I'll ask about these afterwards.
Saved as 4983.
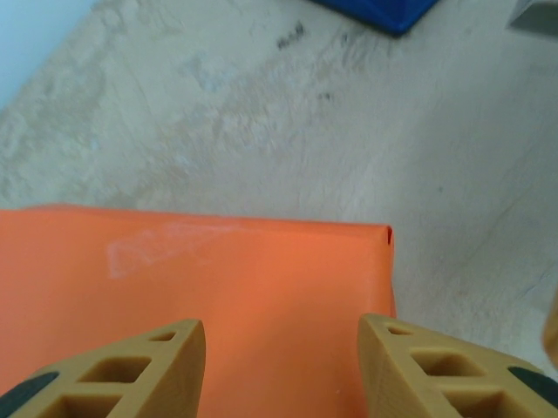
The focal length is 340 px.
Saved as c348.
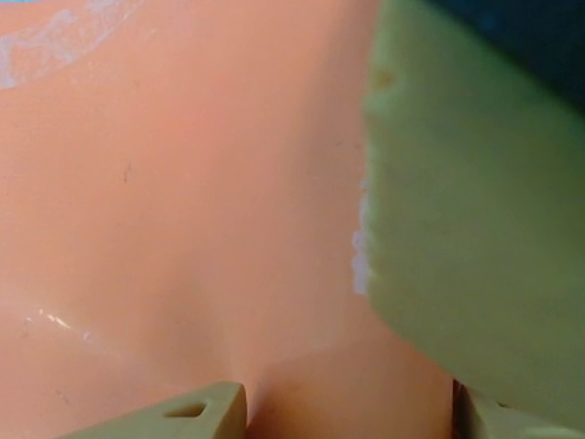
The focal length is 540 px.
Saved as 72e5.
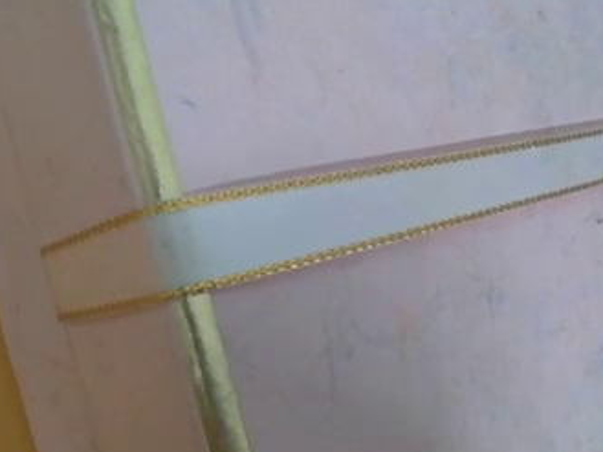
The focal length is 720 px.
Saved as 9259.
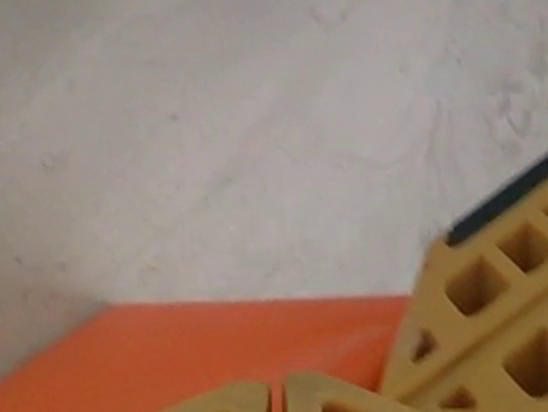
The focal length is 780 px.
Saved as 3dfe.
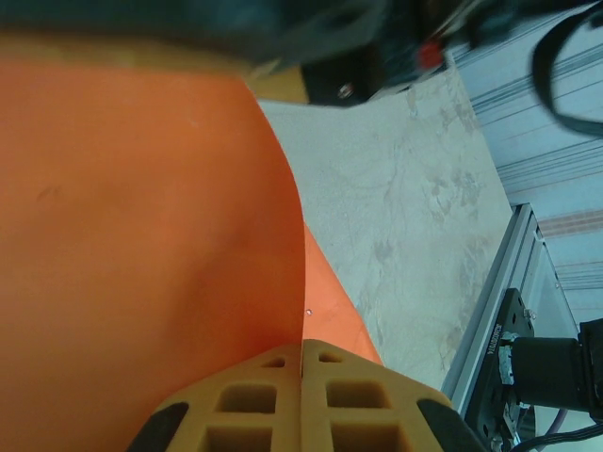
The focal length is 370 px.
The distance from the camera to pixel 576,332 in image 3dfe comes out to 612 mm.
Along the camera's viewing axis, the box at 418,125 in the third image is 102 mm out.
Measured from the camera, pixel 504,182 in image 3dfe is 584 mm away.
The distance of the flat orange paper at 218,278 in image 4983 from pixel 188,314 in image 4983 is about 18 mm.
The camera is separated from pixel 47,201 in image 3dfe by 116 mm.
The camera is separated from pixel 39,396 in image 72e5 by 117 mm.
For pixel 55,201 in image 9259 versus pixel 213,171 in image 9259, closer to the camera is pixel 55,201 in image 9259.
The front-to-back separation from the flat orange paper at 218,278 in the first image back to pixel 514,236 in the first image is 46 mm.
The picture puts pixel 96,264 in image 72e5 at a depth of 87 mm.
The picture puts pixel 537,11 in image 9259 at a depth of 525 mm.
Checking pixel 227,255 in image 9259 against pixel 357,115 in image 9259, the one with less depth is pixel 227,255 in image 9259.
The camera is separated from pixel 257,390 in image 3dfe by 72 mm.
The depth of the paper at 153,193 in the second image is 115 mm.
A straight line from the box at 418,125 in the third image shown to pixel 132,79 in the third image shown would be 41 mm long.
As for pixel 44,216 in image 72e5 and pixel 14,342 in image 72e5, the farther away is pixel 14,342 in image 72e5.
